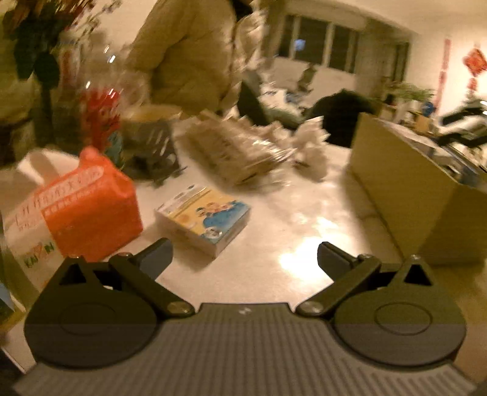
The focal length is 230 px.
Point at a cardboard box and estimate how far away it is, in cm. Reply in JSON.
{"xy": [208, 217], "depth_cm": 21.0}
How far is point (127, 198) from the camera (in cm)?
17.2
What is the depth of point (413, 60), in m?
2.729
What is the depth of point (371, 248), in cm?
23.0
